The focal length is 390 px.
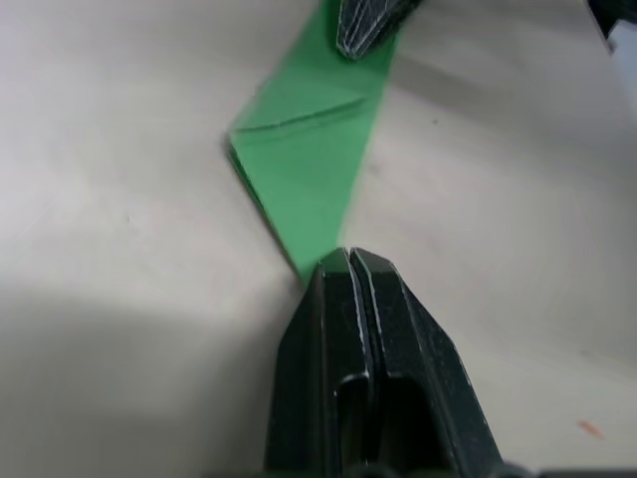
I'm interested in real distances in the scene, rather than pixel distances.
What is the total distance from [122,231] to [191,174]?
0.022m

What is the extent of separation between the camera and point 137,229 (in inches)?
3.71

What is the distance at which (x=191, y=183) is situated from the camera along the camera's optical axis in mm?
102

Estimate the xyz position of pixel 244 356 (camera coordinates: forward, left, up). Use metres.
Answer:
(0.085, 0.016, -0.026)

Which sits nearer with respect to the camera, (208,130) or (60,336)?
(60,336)

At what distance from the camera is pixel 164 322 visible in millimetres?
85

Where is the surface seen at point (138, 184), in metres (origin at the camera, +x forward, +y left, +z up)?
(0.100, 0.046, 0.014)

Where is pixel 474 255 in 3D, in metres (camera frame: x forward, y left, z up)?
(0.106, -0.042, -0.005)

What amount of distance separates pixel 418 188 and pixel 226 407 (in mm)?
76

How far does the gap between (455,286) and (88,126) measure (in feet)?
0.348

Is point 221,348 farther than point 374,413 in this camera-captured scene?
Yes

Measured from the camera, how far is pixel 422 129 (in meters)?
0.122

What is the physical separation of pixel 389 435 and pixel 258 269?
48 mm

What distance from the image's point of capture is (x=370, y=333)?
0.066 m

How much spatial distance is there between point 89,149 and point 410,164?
0.089 metres

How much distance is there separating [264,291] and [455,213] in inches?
2.31

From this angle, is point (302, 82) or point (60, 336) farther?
point (302, 82)

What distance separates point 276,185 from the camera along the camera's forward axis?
10.7 centimetres

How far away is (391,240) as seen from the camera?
10.5cm

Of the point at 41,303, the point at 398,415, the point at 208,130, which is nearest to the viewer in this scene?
the point at 398,415

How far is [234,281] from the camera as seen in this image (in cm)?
9.3

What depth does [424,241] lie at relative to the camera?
10.8cm

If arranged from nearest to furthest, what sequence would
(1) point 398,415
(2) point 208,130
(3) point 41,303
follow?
(1) point 398,415 → (3) point 41,303 → (2) point 208,130
